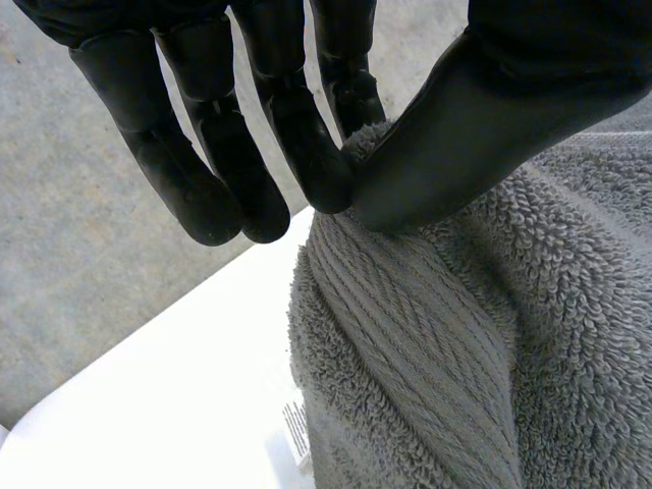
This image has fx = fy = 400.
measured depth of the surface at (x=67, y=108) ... 52.7 centimetres
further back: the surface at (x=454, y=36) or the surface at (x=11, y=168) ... the surface at (x=454, y=36)
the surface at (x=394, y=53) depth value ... 71.5 centimetres
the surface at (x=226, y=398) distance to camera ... 34.0 centimetres
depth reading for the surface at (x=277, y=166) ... 66.3 centimetres
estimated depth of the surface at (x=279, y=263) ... 53.5 centimetres
